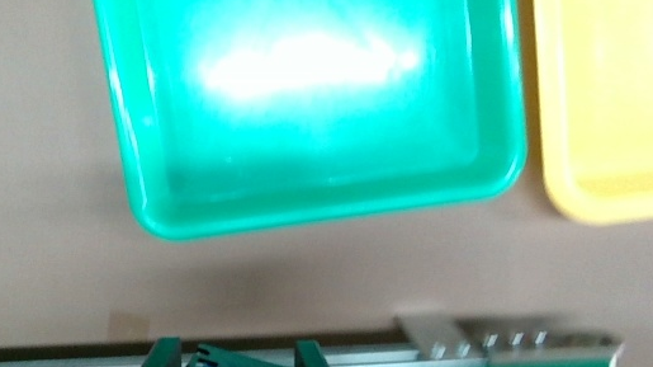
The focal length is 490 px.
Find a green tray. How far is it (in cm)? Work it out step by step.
Location: (312, 46)
Opposite edges: (105, 62), (517, 34)
Apparent size = sqrt((517 - 105)**2 + (62 - 34)**2) = 413 px
Physical size ~ 25.1 cm
Depth = focal length * physical size / apparent size = 490 * 25.1 / 413 = 29.8 cm
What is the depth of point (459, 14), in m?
0.316
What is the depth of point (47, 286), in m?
0.347
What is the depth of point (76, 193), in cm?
33.7
